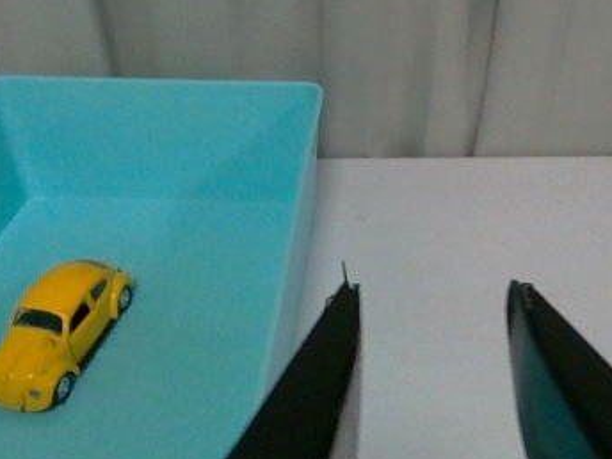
If you faced the camera, which of your ears, right or left, would be farther from the toy? Answer: left
Relative to the toy, is steering to the right a move away from or toward it? Answer: away from
